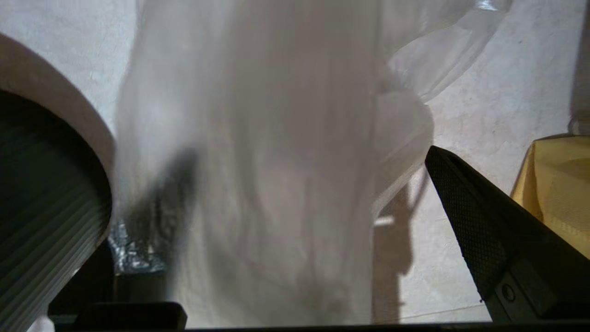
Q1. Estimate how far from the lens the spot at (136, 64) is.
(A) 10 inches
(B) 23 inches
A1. A

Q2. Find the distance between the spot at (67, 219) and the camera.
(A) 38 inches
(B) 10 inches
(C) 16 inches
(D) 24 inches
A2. B

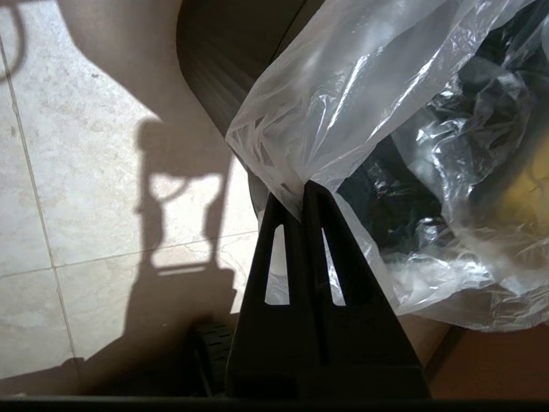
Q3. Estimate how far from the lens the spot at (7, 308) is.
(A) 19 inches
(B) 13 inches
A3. A

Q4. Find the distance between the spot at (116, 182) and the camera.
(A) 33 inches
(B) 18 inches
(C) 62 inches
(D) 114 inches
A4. B

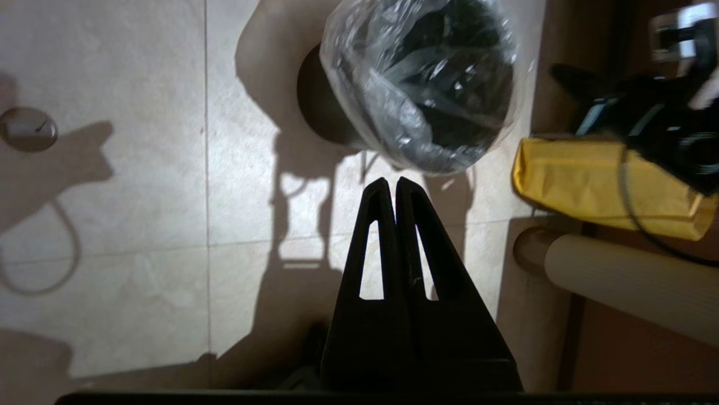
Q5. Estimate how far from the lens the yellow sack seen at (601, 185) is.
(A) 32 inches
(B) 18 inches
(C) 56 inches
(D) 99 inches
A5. A

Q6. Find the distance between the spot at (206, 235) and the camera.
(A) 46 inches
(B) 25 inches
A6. B

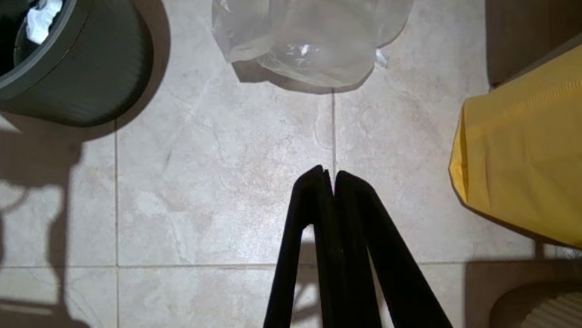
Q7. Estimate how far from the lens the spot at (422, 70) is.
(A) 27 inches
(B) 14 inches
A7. A

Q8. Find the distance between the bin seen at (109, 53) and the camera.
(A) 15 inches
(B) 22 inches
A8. B

